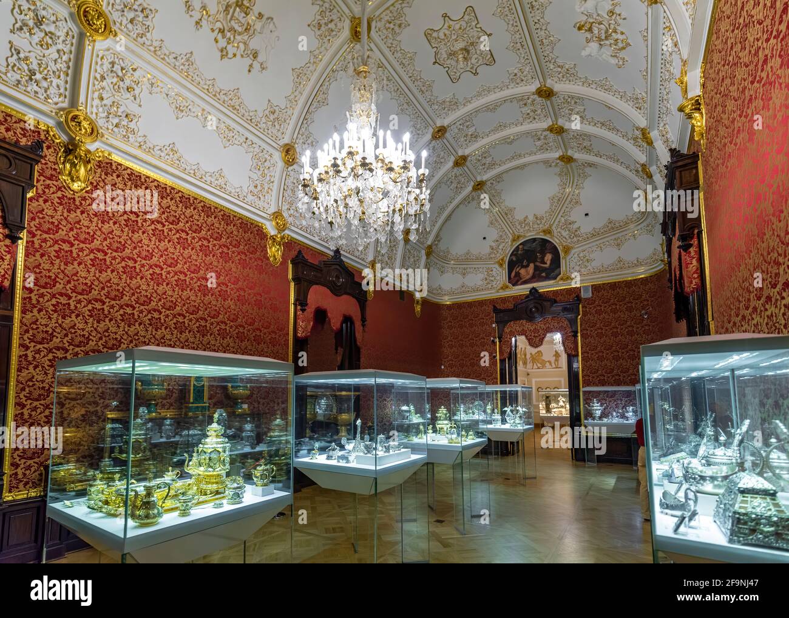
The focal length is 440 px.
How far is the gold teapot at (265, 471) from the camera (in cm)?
379.9
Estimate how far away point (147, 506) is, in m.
2.805
